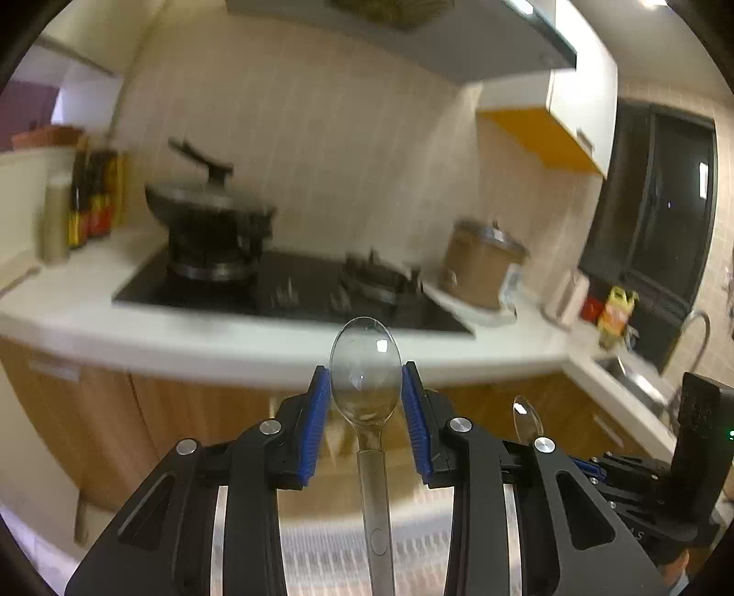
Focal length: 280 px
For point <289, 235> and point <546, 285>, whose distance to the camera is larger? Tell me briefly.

The farther one is point <546, 285>.

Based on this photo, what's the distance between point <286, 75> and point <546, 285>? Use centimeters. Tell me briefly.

My estimate is 134.2 centimeters.

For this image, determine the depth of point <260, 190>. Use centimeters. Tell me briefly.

It's 77.7 centimeters away.

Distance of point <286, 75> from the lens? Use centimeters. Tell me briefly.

I'd say 62.6 centimeters.

